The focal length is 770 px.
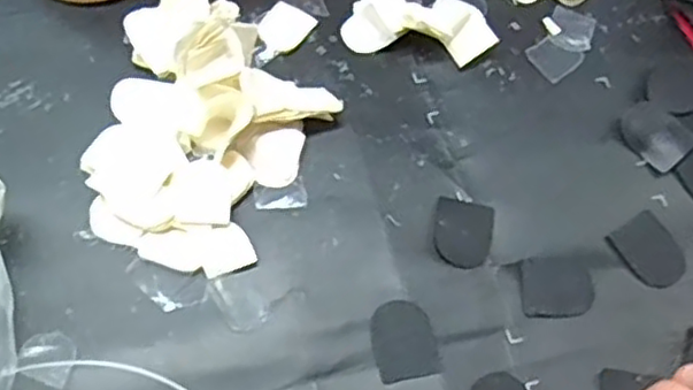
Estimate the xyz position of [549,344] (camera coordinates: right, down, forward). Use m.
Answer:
(0.092, 0.068, 0.356)

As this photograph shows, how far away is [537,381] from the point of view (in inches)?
13.66

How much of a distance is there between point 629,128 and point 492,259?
10.6cm

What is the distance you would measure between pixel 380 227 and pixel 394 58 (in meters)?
0.099

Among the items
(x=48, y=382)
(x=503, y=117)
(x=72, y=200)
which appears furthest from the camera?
(x=503, y=117)

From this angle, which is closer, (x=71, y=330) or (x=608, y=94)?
(x=71, y=330)

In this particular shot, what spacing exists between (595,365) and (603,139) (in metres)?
0.118

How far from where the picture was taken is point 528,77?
414 mm

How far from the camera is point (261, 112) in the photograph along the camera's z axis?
362 mm

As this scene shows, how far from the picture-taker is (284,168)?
0.370m

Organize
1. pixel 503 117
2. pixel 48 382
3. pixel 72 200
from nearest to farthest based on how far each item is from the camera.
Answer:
pixel 48 382
pixel 72 200
pixel 503 117

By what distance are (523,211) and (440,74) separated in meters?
0.085

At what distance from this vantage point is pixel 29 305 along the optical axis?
33.3cm

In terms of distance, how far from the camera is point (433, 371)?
0.342 metres

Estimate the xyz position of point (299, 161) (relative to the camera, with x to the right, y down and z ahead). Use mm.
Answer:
(-23, -16, 372)

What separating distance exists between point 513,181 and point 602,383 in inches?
4.03

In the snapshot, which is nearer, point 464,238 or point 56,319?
point 56,319

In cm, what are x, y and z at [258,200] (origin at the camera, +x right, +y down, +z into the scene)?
(-4.2, 0.3, 36.4)

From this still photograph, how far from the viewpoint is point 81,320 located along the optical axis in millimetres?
333

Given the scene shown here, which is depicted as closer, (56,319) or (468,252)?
(56,319)

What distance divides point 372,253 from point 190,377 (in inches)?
3.93

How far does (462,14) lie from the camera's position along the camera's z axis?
408 millimetres

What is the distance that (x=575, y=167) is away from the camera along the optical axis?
394 mm
